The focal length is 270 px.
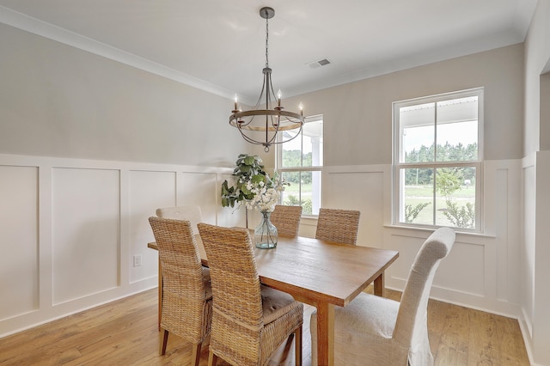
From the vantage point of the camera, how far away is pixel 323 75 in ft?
11.5

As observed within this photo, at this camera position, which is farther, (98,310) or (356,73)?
(356,73)

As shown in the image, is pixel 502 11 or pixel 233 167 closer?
pixel 502 11

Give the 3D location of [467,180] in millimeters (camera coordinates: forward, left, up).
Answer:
(2770, -1957, 22)

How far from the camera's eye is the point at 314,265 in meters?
1.74

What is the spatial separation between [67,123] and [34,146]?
1.10 feet

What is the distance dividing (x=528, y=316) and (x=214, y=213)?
3.40m

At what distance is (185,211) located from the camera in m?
2.74

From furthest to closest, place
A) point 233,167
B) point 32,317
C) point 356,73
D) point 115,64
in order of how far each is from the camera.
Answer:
1. point 233,167
2. point 356,73
3. point 115,64
4. point 32,317

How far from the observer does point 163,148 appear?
332 cm

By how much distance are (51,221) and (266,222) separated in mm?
1972

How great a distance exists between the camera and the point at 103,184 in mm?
2797

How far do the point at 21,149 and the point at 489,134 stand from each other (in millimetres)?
4207

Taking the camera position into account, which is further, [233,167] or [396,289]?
[233,167]

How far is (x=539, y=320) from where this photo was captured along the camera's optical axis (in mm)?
1832

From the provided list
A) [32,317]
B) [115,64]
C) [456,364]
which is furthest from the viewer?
[115,64]

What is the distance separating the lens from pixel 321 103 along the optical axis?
374 cm

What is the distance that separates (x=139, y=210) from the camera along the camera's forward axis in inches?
121

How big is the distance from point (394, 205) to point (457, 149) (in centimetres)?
86

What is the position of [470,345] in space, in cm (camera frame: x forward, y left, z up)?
(207, -148, -123)

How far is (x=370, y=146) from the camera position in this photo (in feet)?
10.9

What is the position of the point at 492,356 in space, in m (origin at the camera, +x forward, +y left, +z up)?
(1.94, -1.55, -1.24)

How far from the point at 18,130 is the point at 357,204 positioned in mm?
3456
